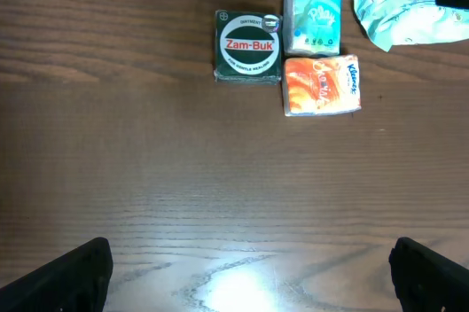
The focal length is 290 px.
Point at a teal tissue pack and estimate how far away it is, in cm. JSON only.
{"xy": [312, 19], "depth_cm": 26.8}
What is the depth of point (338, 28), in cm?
27.2
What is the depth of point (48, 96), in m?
0.27
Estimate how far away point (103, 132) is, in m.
0.28
